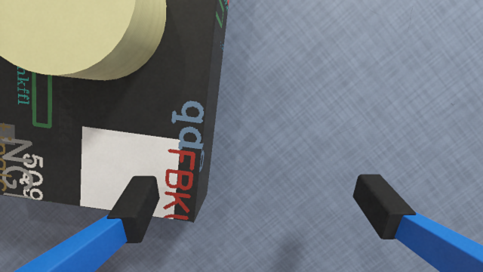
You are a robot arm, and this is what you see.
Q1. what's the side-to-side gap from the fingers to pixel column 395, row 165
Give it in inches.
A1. 3.2 to the right

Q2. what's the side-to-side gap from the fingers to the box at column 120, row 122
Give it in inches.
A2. 2.3 to the left

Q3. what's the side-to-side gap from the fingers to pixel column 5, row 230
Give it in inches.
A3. 6.2 to the left

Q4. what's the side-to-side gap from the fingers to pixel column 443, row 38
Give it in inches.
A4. 3.9 to the right

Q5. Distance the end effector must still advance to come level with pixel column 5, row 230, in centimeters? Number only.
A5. 3.4

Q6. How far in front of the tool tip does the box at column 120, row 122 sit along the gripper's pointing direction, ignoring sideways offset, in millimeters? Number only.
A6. 15

